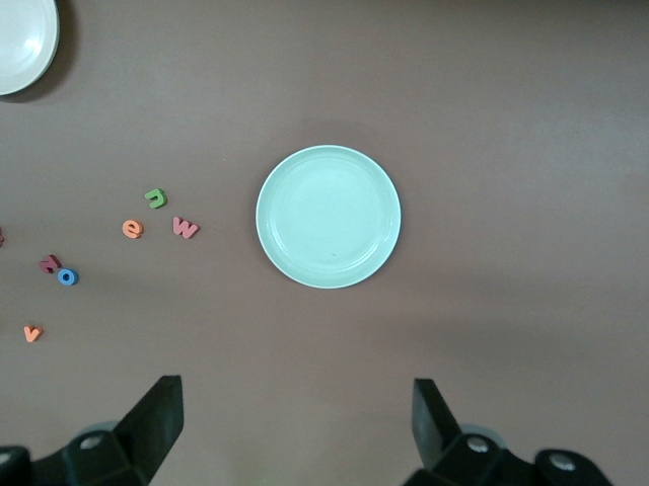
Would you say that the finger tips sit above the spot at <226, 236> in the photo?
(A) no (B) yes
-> A
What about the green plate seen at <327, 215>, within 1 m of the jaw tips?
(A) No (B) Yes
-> B
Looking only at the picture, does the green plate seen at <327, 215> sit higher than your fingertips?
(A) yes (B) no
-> A
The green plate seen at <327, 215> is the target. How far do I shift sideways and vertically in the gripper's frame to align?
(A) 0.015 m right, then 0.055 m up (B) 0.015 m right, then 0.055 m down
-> A
